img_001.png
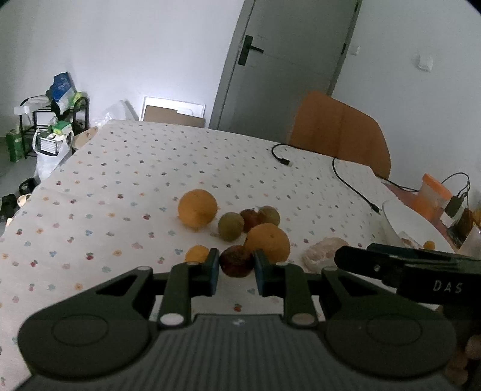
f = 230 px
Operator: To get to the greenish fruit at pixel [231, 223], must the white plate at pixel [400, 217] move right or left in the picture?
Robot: left
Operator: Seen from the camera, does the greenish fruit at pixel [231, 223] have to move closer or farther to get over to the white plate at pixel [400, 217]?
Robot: farther
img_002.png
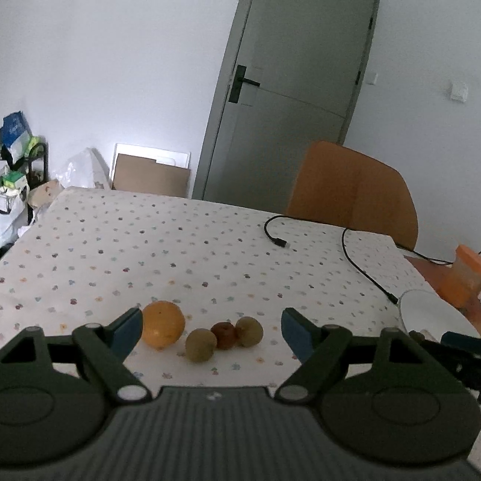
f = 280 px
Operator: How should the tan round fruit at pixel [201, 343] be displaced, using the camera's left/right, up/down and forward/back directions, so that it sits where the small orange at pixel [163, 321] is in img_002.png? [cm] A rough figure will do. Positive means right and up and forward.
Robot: (-3, 2, 0)
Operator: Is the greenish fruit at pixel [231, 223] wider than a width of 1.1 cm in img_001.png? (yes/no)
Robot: Yes.
